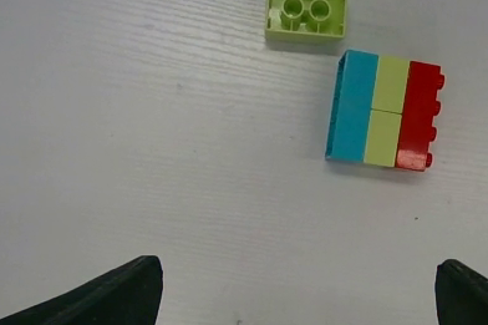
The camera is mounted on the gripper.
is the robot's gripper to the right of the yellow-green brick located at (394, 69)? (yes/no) No.
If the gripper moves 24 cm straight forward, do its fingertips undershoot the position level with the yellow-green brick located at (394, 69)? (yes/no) No.
